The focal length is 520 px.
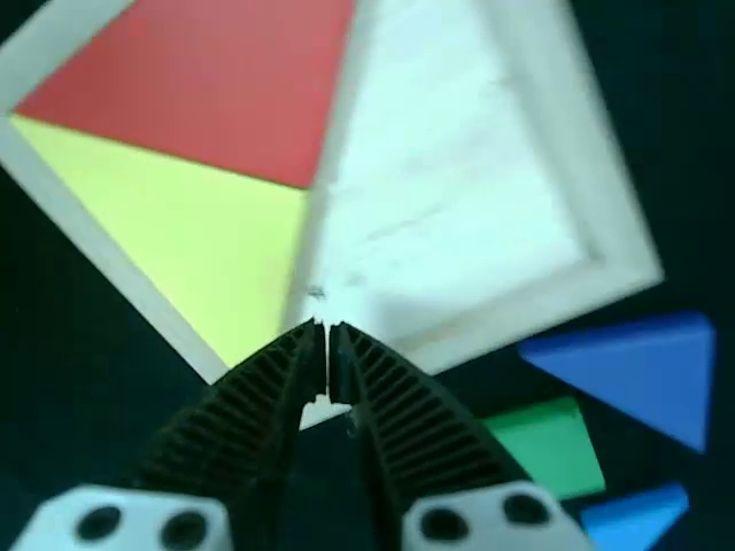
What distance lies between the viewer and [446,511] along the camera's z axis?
0.241 feet

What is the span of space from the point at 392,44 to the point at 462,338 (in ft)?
0.271

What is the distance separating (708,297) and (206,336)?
142mm

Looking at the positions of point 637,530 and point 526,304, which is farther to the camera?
point 637,530

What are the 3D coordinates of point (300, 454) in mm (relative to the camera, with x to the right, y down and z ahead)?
(-21, 64, 180)

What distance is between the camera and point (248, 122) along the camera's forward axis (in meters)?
0.121

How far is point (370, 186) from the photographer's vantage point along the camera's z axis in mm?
131

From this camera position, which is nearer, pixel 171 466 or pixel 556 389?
pixel 171 466

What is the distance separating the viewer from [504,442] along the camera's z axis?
16.7 centimetres

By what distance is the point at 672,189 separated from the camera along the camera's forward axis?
0.129 m

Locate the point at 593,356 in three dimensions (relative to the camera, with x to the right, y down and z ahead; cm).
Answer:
(6.6, 2.5, 14.9)

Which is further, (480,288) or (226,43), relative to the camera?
(480,288)

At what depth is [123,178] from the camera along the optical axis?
129mm

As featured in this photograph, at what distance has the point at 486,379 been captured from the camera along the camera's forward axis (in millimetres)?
161

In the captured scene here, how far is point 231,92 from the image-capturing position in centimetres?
11.8

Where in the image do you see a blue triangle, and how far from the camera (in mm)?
[644,367], 149 mm

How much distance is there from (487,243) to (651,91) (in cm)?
5.1

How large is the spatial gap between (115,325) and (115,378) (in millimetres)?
21
